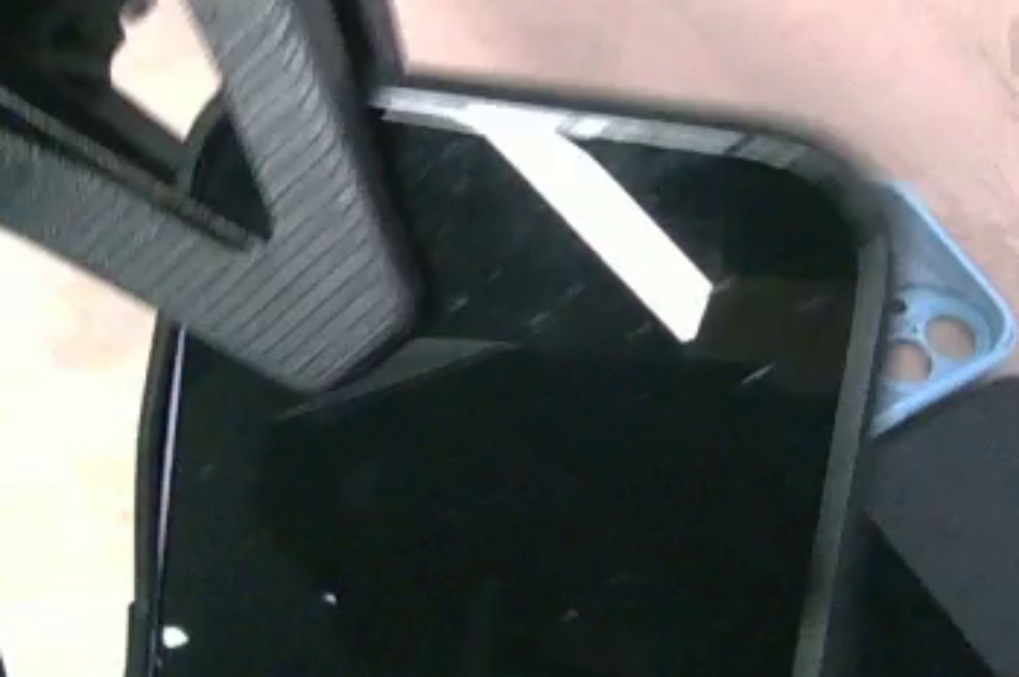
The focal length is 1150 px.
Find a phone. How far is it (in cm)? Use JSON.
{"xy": [491, 617], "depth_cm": 11.5}
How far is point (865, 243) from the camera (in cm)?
10.5
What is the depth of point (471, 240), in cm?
11.3
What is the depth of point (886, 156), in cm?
38.7
